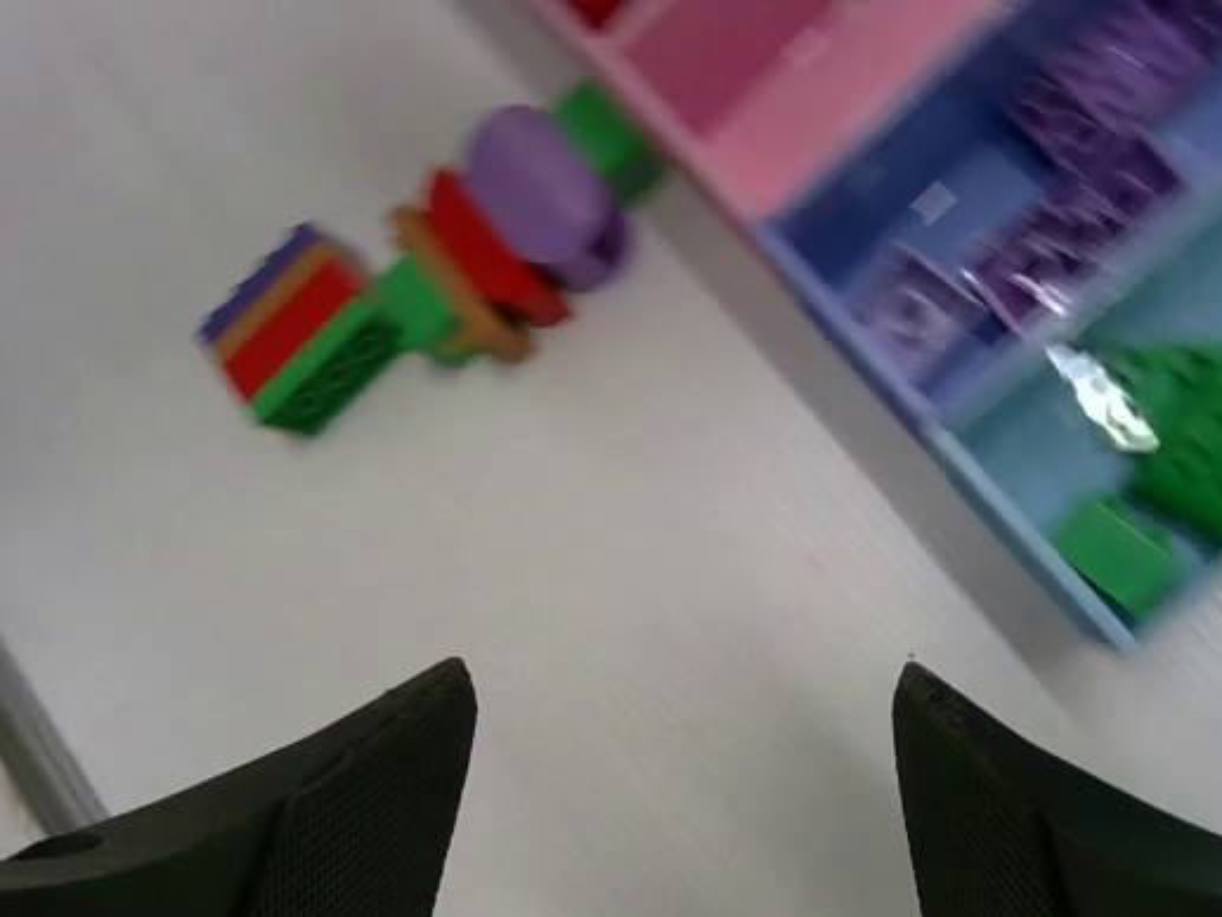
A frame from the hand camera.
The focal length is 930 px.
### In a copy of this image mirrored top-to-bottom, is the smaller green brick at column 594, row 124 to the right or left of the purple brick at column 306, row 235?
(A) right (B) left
A

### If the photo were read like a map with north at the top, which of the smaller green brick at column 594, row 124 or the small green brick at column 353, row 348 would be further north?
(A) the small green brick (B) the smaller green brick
B

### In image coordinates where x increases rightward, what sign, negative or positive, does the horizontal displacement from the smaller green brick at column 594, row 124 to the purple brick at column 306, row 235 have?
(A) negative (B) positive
A

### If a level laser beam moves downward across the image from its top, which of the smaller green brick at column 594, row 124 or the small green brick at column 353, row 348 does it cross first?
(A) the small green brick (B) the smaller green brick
B

